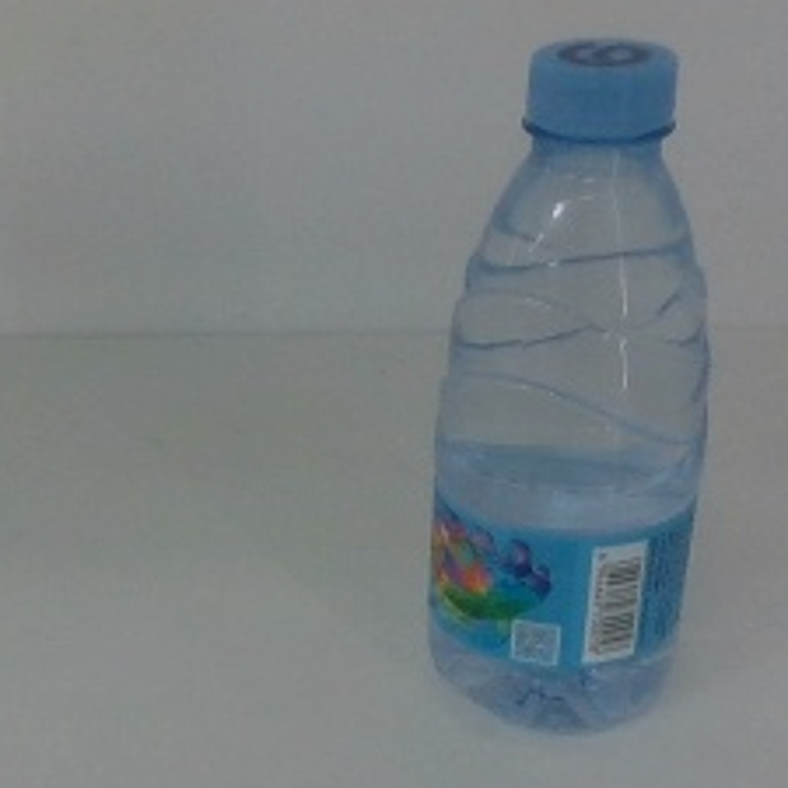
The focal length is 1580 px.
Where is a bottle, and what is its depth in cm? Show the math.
Location: (572, 408)
Opposite edges: (541, 725), (610, 39)
Size in the image = sqrt((610 - 541)^2 + (725 - 39)^2) = 689 px
Real size ≈ 16.2 cm
Depth = focal length * real size / size in the image = 1580 * 16.2 / 689 = 37.1 cm
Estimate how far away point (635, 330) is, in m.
0.351
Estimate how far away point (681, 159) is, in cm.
58.8
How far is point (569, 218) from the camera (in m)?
0.345
